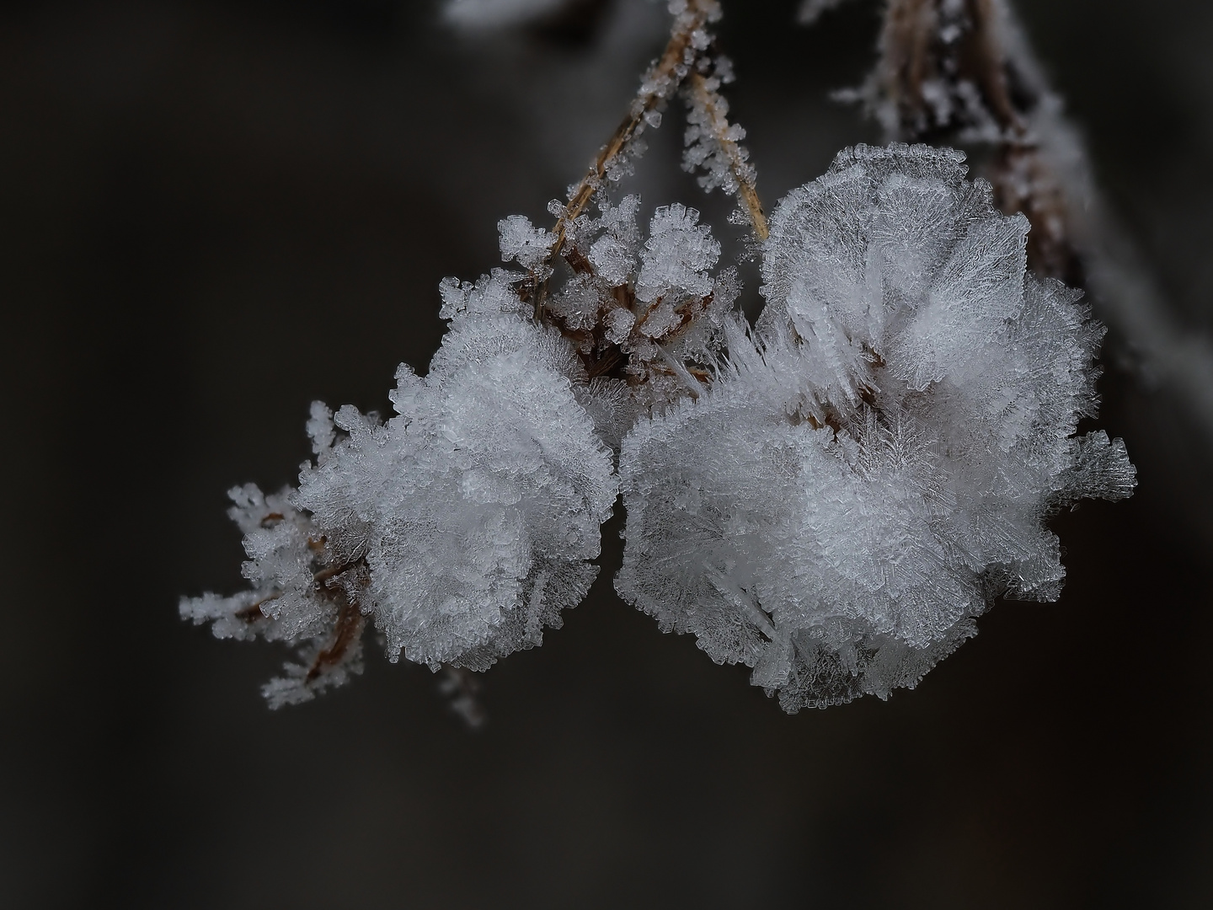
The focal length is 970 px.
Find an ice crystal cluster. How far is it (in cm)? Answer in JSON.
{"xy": [706, 443], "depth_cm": 3.4}
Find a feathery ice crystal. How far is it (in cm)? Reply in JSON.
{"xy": [868, 441], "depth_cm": 3.4}
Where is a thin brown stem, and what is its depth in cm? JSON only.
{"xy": [732, 152], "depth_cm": 4.2}
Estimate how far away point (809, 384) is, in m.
0.04
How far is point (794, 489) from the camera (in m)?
0.03
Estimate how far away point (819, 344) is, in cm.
3.4
